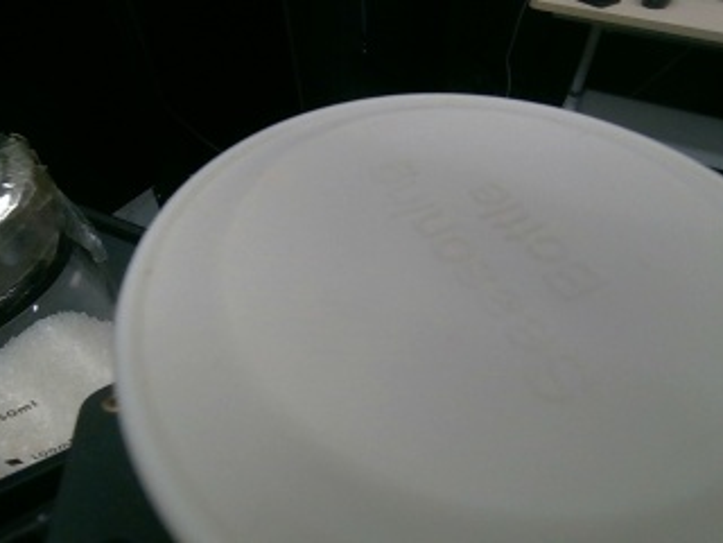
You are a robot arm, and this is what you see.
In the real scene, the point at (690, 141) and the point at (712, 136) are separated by 6 centimeters, point to point.
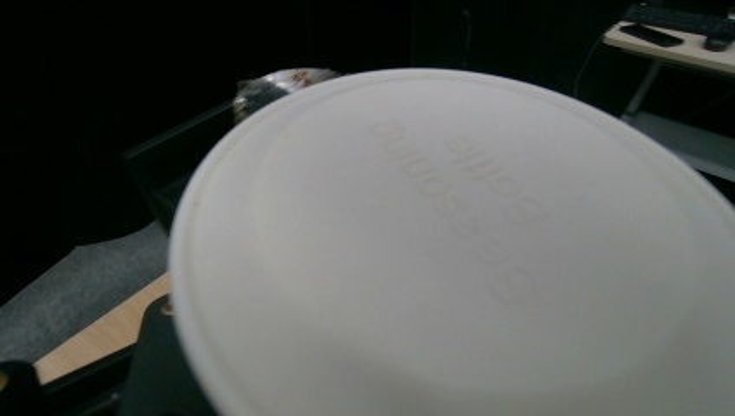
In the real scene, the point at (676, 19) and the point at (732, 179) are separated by 57 centimeters, point to point.
